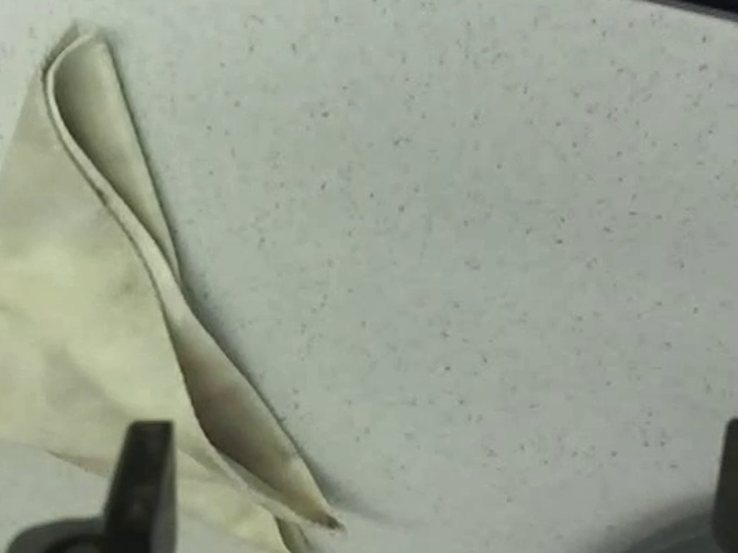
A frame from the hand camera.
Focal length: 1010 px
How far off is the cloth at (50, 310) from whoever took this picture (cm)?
around 44.8 centimetres
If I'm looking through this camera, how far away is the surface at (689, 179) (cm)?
around 42.1 centimetres
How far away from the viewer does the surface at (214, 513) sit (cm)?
around 49.8 centimetres
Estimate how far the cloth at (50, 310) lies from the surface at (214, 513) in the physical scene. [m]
around 0.134 metres
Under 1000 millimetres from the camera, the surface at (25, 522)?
yep
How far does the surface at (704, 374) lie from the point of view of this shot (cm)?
around 45.6 centimetres
